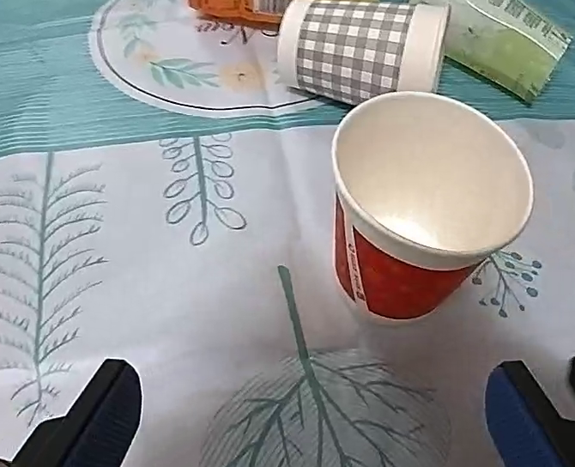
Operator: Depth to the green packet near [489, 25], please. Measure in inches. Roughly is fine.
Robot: 11
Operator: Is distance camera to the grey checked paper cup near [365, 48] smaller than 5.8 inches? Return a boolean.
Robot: False
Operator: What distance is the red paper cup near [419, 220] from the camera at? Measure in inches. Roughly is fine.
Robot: 7
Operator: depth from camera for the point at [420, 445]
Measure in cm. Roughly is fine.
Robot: 19
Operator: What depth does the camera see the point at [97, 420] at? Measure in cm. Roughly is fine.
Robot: 9
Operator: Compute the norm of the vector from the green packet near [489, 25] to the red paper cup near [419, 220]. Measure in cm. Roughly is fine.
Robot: 18
